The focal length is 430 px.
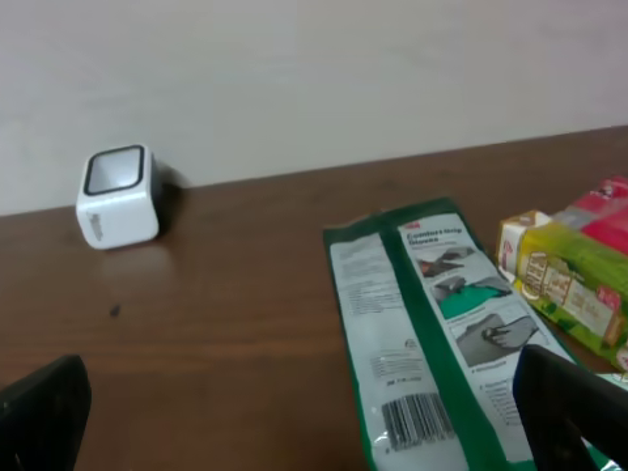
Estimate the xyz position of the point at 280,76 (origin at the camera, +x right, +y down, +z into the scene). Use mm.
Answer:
(-44, -207, 549)

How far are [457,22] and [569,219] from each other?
0.300 m

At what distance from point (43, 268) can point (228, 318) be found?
270 mm

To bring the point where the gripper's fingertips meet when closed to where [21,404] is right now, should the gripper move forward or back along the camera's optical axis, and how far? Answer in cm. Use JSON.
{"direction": "back", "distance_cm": 2.5}

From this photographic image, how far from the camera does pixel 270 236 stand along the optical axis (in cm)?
47.9

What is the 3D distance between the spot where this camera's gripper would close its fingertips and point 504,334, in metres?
0.233

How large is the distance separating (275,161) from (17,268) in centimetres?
35.6

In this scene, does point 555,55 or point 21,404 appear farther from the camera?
point 555,55

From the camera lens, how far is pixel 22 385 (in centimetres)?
7.6

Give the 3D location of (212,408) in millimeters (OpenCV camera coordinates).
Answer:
(-71, 121, 292)

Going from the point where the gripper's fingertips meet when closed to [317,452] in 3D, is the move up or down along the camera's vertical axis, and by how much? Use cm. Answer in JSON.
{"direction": "down", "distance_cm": 9.7}

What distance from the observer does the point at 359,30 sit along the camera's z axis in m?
0.526

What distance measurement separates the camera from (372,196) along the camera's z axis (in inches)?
20.79

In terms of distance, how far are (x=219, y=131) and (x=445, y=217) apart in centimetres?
33.1

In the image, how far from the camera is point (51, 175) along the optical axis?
1.980 feet

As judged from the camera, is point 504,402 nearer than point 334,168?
Yes

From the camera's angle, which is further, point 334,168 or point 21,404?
point 334,168

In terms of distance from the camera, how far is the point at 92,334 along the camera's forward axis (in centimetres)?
37.4

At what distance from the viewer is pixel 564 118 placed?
0.603 m

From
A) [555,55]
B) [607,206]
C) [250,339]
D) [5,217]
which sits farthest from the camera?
[5,217]

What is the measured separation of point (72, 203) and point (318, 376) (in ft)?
1.693

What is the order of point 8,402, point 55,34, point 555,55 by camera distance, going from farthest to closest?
point 555,55, point 55,34, point 8,402

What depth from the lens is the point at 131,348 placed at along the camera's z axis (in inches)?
13.89

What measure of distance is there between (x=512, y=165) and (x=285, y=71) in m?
0.313

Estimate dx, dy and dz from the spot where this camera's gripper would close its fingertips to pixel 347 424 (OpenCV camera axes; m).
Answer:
(0.026, 0.085, 0.175)

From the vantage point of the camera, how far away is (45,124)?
563 mm

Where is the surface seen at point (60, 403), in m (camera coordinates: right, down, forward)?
(-0.050, 0.033, 0.080)
